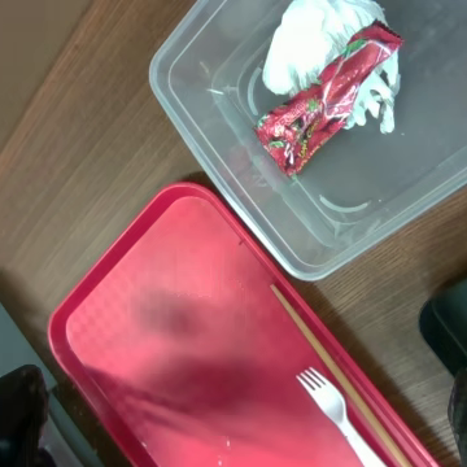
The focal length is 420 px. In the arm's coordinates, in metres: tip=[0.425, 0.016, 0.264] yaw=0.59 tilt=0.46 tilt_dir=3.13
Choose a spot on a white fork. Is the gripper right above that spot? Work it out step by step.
White fork: pixel (324, 393)
Spot straight below the gripper: (359, 244)
Offset right in the picture ≈ -0.034 m
Offset up in the picture ≈ -0.157 m
Picture right, in the arm's axes = (cos(yaw), sin(yaw)) = (cos(0.59), sin(0.59)) = (0.831, 0.556)
Picture up, in the arm's axes = (-sin(yaw), cos(yaw)) = (-0.556, 0.831)
Move = offset right · picture right + offset up · picture up = -0.034 · (0.831, 0.556) + (-0.157) · (-0.556, 0.831) = (0.059, -0.149) m
Target = tip + move = (0.425, 0.016) + (0.059, -0.149) = (0.484, -0.133) m
Distance to move = √(0.059² + (-0.149)²) = 0.160 m
Lined up (within 0.02 m)? 0.160 ≥ 0.02, so no
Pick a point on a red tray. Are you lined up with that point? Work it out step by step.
Red tray: pixel (183, 350)
Spot straight below the gripper: (359, 244)
Offset right in the picture ≈ -0.186 m
Offset up in the picture ≈ -0.148 m
Picture right, in the arm's axes = (cos(yaw), sin(yaw)) = (cos(0.59), sin(0.59)) = (0.831, 0.556)
Picture up, in the arm's axes = (-sin(yaw), cos(yaw)) = (-0.556, 0.831)
Move = offset right · picture right + offset up · picture up = -0.186 · (0.831, 0.556) + (-0.148) · (-0.556, 0.831) = (-0.072, -0.226) m
Target = tip + move = (0.425, 0.016) + (-0.072, -0.226) = (0.353, -0.210) m
Distance to move = √((-0.072)² + (-0.226)²) = 0.237 m
Lined up (within 0.02 m)? 0.237 ≥ 0.02, so no
